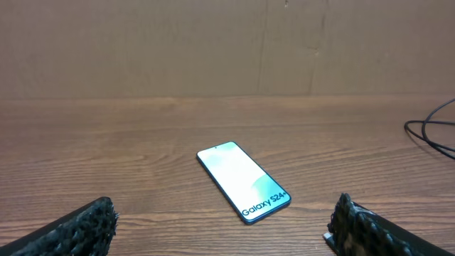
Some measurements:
Gripper needs to go left or right to reach the phone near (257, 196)? Right
Give me the depth of the phone. 30.9 cm
